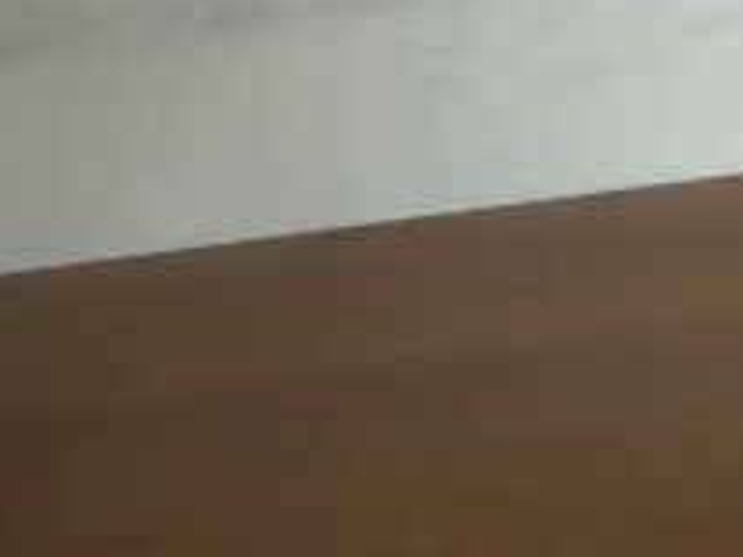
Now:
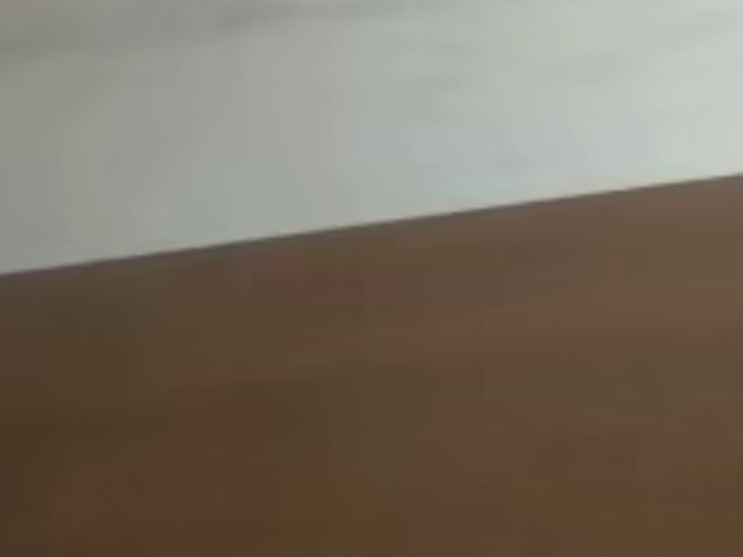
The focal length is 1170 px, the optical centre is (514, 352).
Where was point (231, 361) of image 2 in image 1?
[231, 361]
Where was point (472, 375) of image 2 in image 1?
[472, 375]
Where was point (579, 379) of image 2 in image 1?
[580, 379]
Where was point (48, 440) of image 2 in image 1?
[47, 440]
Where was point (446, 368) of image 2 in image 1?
[447, 368]
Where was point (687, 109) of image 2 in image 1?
[688, 110]
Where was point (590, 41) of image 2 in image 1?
[591, 41]
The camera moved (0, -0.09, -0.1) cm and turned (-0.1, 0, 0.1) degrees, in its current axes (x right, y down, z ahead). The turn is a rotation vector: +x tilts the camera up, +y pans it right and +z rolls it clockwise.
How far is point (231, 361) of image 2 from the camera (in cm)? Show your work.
In image 1: (231, 361)
Lens distortion: small
With the camera's turn undone = (231, 361) rotated by (0.1, 0, -0.1) degrees = (231, 359)
Shift in y = 359 - 361 = -2 px, too small to triangulate
Depth by eye ~ 52.4 cm
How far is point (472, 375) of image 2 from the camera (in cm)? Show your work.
In image 1: (472, 375)
Lens distortion: small
With the camera's turn undone = (472, 375) rotated by (0.1, 0, -0.1) degrees = (472, 373)
Shift in y = 373 - 375 = -2 px, too small to triangulate
Depth by eye ~ 48.3 cm
